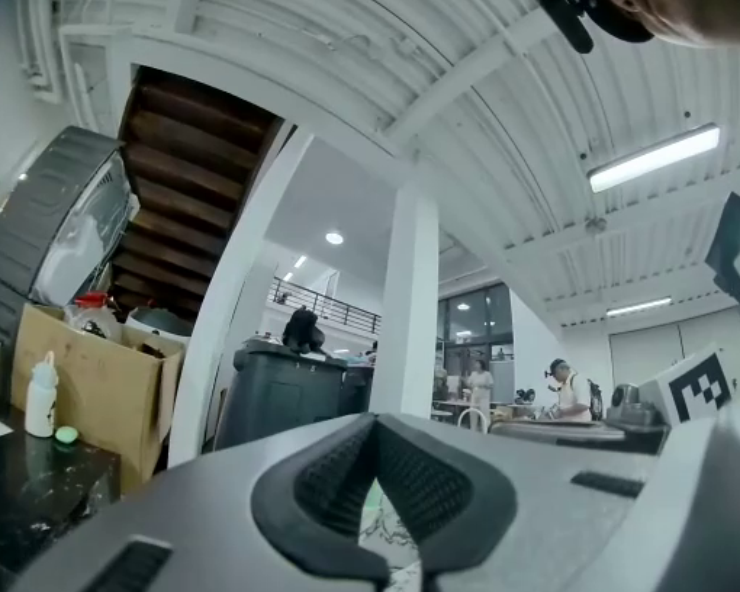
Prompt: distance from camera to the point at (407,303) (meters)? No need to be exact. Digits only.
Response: 1.09

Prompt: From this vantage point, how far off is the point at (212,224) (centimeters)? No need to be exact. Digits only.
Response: 156

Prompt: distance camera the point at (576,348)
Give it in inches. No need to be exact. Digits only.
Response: 156

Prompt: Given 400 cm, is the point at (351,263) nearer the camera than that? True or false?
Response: false

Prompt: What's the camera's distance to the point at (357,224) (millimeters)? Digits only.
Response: 5615

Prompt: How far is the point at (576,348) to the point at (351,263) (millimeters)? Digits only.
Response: 6629

